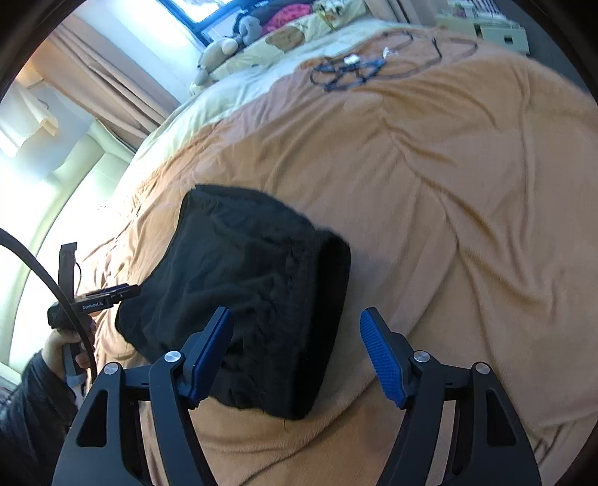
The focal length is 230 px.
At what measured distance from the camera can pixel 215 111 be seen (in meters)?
0.75

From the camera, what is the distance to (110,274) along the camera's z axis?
0.63 meters

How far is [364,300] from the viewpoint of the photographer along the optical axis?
17.8 centimetres

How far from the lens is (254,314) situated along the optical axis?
0.610 feet

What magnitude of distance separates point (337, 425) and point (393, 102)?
381mm

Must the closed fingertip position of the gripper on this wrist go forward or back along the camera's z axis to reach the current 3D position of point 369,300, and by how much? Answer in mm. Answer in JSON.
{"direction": "forward", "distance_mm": 47}

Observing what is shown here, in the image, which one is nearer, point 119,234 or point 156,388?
point 156,388

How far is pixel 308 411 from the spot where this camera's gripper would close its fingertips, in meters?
0.08

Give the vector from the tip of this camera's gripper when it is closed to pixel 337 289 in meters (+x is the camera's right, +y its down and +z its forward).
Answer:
(0.030, -0.007, 0.042)

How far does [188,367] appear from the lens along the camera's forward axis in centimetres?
7.0

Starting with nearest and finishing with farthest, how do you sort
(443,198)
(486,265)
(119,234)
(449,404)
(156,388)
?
(156,388), (449,404), (486,265), (443,198), (119,234)

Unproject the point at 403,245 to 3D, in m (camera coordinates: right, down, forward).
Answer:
(0.093, -0.004, 0.186)

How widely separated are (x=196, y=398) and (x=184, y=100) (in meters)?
1.70

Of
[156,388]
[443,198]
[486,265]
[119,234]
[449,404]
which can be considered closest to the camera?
[156,388]

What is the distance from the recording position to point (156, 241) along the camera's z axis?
1.686 ft

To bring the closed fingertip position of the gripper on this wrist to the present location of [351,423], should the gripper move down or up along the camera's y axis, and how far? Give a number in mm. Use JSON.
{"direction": "down", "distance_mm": 87}

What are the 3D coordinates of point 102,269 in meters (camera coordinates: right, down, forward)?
(-0.720, 0.076, 0.648)

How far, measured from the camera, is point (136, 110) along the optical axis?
3.513 ft

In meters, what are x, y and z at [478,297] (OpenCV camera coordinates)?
(0.132, 0.035, 0.127)

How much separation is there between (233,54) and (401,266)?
1495mm

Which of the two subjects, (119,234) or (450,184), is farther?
(119,234)

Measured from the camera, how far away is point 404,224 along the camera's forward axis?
19.5cm

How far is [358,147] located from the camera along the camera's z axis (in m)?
0.28

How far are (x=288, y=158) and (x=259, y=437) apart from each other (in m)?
0.35

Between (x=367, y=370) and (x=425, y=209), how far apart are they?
0.485ft

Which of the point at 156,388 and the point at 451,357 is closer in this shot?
the point at 156,388

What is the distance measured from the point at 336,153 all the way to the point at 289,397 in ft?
0.92
